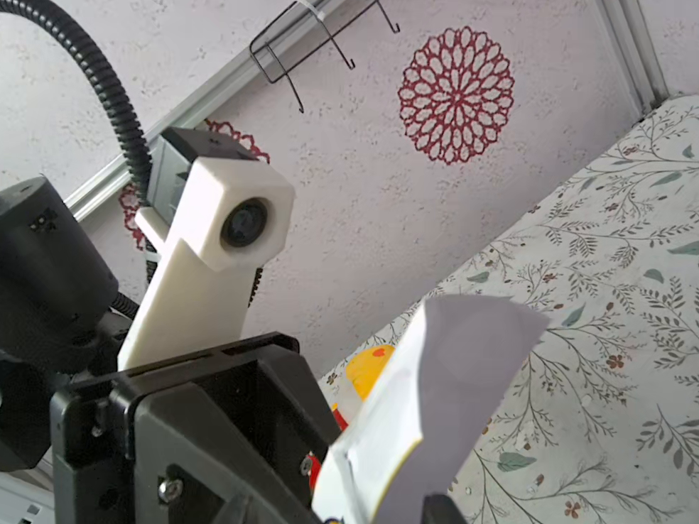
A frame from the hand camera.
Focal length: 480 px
In this photo, of the point at (36, 237) and the point at (534, 33), the one closer to the camera is the point at (36, 237).
Comparing how far the point at (324, 180) and the point at (303, 3) are from the camera, the nearer is the point at (303, 3).
In camera coordinates, the point at (554, 485) has a depth of 0.38m.
The vector from the point at (523, 186) to the point at (554, 485) has a length of 0.46m.
The point at (523, 186) has a depth from the camera of 0.74m.
The distance from the camera to the point at (469, 117) comes out to 0.68m.
